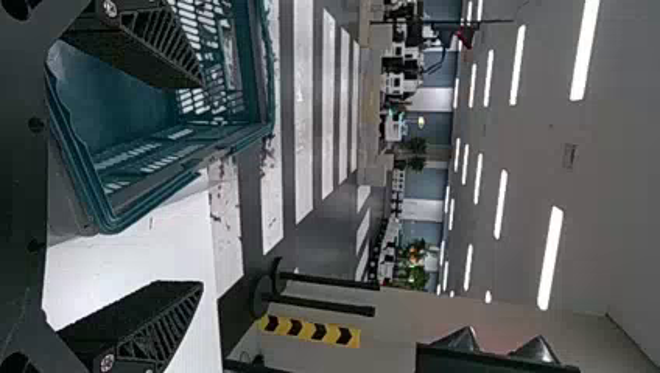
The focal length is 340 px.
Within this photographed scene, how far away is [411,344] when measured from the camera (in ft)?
7.801

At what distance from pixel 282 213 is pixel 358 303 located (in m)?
1.035

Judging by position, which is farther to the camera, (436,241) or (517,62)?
(436,241)

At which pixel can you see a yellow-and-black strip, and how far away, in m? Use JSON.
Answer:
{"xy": [312, 330], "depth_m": 2.506}

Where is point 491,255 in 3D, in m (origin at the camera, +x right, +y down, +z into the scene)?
(3.084, 1.361, 6.444)

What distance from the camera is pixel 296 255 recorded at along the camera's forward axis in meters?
3.408

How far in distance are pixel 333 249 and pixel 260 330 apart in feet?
8.433

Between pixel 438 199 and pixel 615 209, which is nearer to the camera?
pixel 615 209

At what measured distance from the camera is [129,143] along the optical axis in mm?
415

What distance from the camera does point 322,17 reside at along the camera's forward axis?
12.245 feet

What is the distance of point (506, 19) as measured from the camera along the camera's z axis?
628.6cm

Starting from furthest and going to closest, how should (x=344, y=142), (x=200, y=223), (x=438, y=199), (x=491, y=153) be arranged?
(x=438, y=199)
(x=491, y=153)
(x=344, y=142)
(x=200, y=223)

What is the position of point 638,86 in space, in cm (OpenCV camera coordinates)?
(232.3, -74.5, 252.0)

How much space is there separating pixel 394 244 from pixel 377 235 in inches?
31.43

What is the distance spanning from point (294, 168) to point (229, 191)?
116.6 centimetres

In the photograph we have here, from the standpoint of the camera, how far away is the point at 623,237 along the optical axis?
256.6cm

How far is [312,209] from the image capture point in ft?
12.527

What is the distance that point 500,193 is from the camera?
6.040 meters
